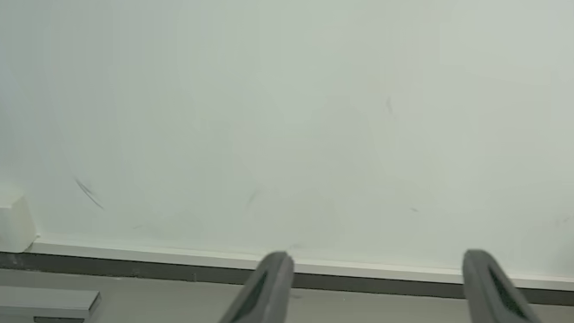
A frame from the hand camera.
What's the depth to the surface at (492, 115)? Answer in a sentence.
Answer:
The depth is 0.635m.
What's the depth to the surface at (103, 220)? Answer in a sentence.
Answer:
The depth is 0.794m.
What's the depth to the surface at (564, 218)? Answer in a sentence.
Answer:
The depth is 0.695m.
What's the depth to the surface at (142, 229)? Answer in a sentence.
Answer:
The depth is 0.797m.
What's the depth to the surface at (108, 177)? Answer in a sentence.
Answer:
The depth is 0.755m.
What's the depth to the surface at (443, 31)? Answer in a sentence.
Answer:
The depth is 0.596m.
